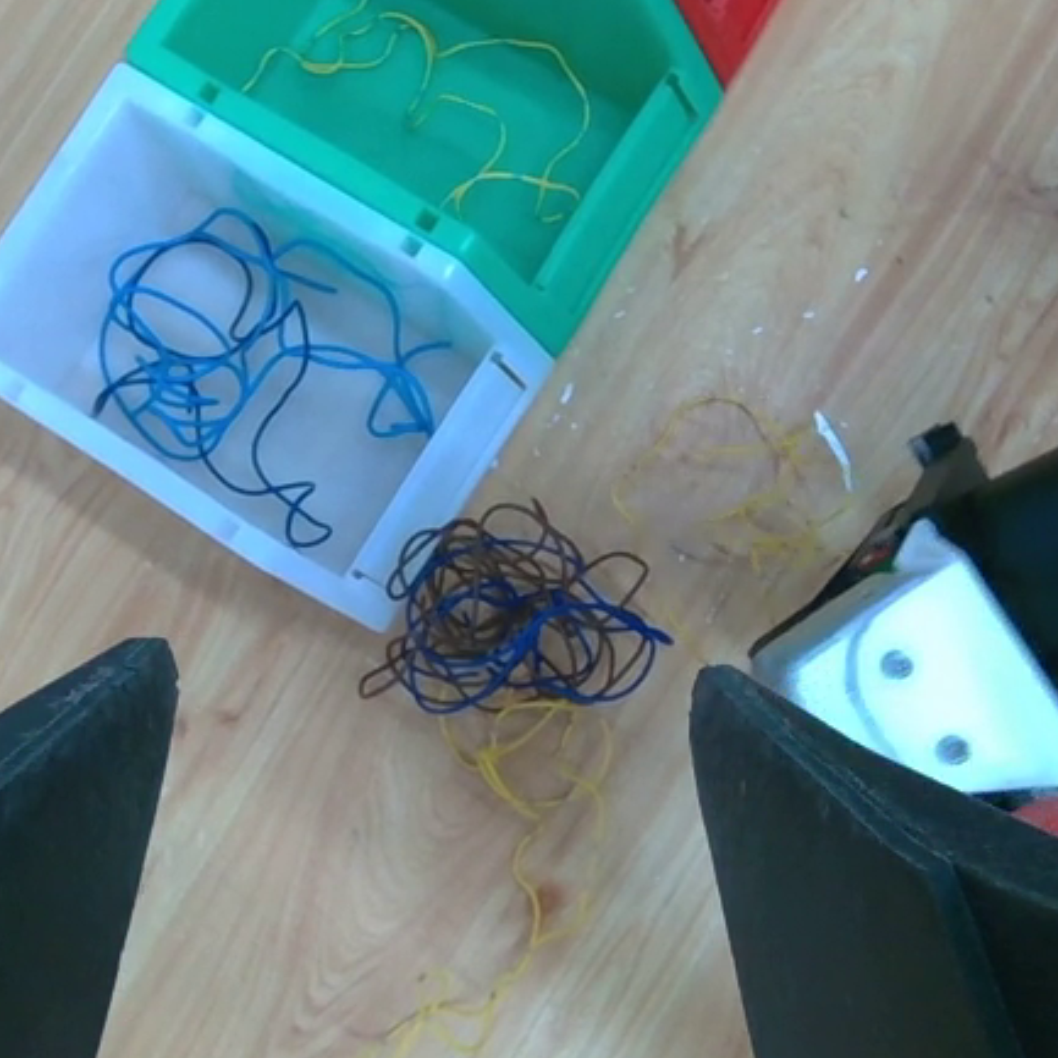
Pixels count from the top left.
- For a robot that picked up the white plastic bin @ (152, 164), which way would it carry it to reach the green plastic bin @ (397, 135), left or right in the frame?
- right
- Is the width of the white plastic bin @ (152, 164) larger than 11 inches? (yes/no)
- no
